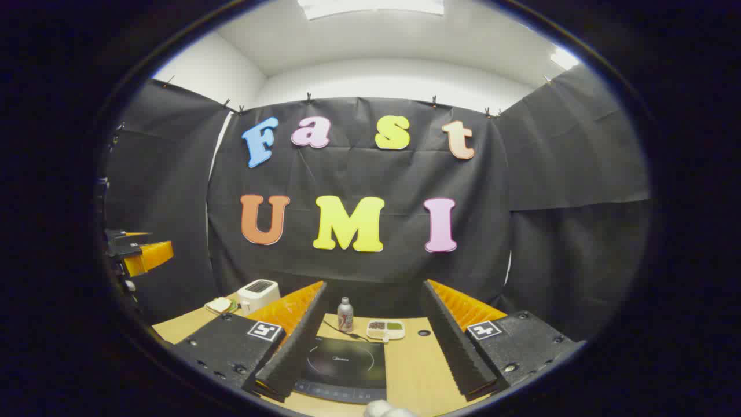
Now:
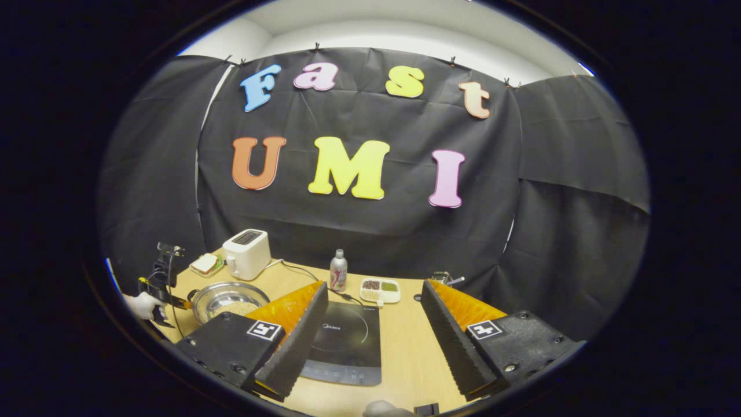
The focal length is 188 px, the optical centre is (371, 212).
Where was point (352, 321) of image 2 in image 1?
[359, 354]
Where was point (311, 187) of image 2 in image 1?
[316, 244]
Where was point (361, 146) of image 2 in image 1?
[358, 204]
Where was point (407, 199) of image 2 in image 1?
[405, 249]
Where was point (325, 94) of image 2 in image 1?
[321, 151]
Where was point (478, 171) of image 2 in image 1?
[469, 212]
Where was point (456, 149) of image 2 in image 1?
[446, 195]
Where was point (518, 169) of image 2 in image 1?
[508, 202]
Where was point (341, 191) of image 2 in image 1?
[344, 246]
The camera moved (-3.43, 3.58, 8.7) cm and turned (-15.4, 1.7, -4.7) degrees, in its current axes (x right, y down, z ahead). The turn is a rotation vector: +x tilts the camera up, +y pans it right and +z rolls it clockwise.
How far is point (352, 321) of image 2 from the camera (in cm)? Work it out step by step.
Same point in image 1: (359, 354)
Lens distortion: too large to triangulate
Estimated depth ≈ 45.2 cm
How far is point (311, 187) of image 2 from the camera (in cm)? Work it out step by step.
Same point in image 1: (316, 244)
Lens distortion: small
Without the rotation = (316, 244) rotated by (15.4, -1.7, 4.7) degrees = (310, 188)
Disparity in x = 310 - 311 = -1 px, too small to triangulate
Estimated depth ≈ 85.2 cm
